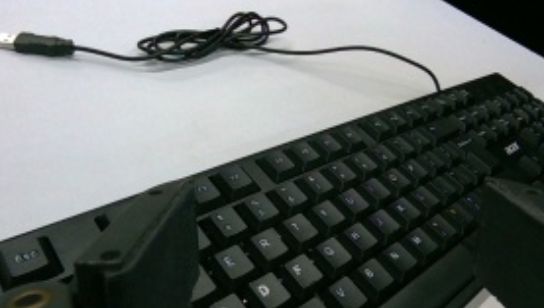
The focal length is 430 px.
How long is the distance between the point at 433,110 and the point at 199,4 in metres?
0.243

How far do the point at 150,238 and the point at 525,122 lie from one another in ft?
1.149

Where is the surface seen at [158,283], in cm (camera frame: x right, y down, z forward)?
(-2.1, 2.4, 8.0)

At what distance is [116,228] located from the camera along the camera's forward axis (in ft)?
0.262

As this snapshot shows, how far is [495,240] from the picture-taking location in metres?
0.089

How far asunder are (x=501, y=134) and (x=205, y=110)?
0.220 m

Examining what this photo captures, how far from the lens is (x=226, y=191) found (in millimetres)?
209

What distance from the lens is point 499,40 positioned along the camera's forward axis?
54.0 cm

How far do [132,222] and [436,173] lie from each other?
0.219m

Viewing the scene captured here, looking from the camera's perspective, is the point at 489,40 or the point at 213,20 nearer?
the point at 213,20

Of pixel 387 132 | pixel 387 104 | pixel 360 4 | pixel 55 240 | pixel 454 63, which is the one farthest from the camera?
pixel 360 4

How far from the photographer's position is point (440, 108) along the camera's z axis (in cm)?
31.7

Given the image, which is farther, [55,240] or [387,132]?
[387,132]

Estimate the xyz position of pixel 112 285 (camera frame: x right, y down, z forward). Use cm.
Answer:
(-2.4, 2.0, 6.7)

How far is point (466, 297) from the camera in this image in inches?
7.67

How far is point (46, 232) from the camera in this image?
0.174m

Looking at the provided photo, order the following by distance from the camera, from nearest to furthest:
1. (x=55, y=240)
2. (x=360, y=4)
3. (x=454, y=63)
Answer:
(x=55, y=240) → (x=454, y=63) → (x=360, y=4)

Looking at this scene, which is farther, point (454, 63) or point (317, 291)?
point (454, 63)

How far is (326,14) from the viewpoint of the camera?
471 mm

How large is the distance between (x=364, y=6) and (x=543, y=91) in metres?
0.225

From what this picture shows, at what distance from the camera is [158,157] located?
248 millimetres

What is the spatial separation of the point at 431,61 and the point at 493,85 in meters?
0.075

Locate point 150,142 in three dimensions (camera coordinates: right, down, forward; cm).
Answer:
(-7.0, -0.7, 25.6)
